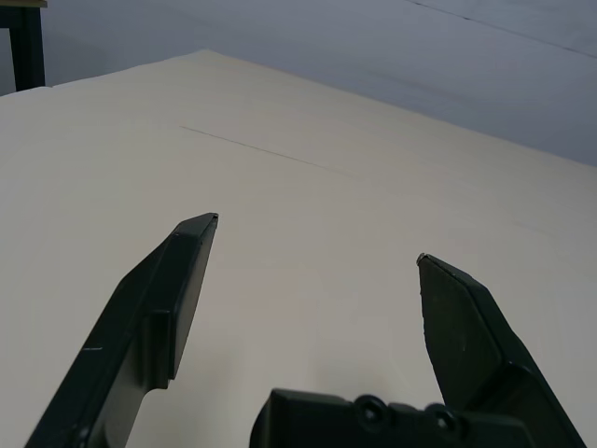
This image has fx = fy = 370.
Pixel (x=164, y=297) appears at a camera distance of 3.1 inches.
